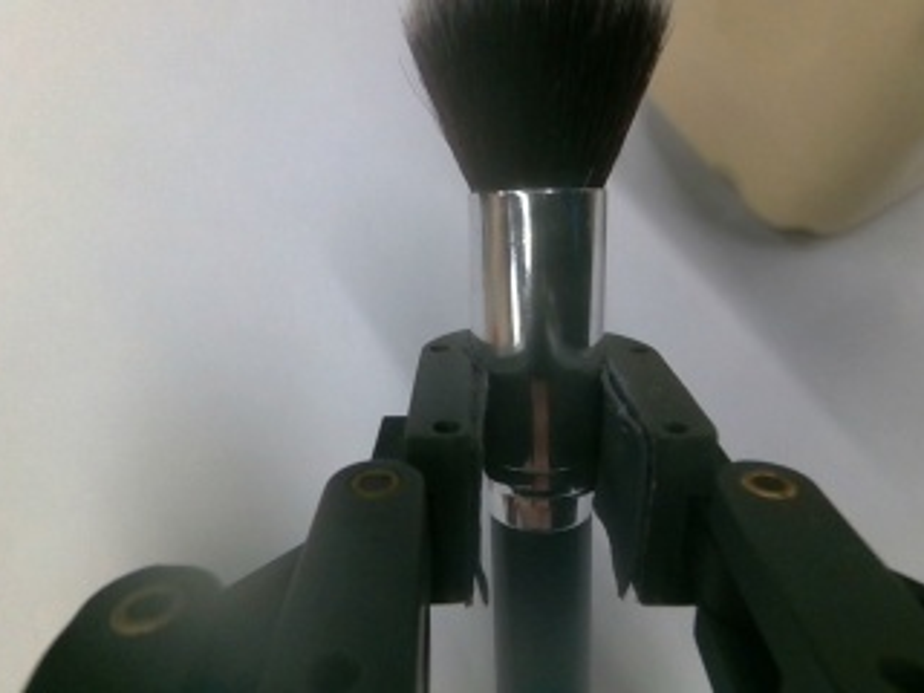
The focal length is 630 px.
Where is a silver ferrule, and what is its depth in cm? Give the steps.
Position in the image: (541, 226)
Edges: (538, 192), (538, 529)
Size in pixels = 529 - 192 = 337 px
Real size ≈ 4.6 cm
Distance = focal length × real size / size in pixels = 630 × 4.6 / 337 = 8.6 cm
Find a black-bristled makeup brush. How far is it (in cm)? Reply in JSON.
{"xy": [535, 64], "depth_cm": 7.4}
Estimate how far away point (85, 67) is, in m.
0.217
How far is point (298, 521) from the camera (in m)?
0.161
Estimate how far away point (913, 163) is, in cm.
14.4
